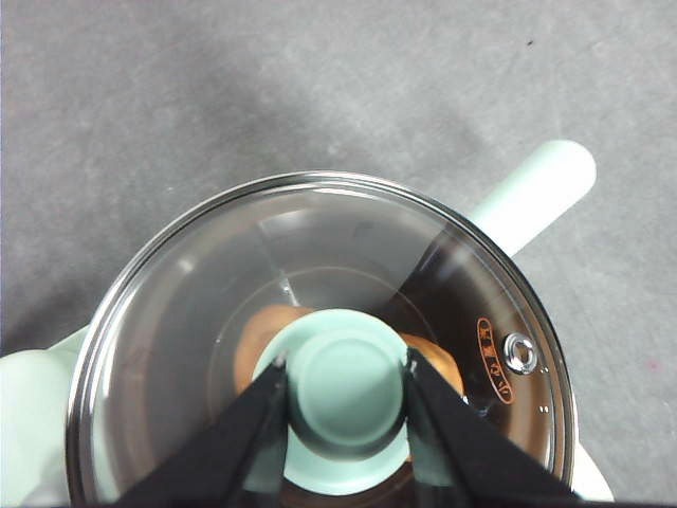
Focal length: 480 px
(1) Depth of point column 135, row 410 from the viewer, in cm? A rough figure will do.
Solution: 16 centimeters
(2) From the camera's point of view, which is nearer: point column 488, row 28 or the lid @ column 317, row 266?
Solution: the lid @ column 317, row 266
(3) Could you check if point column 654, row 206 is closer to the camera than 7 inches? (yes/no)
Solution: no
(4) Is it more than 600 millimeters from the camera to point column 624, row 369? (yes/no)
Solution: no
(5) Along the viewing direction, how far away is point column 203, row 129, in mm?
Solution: 347 millimeters
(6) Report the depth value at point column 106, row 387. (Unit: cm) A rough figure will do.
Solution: 16 centimeters
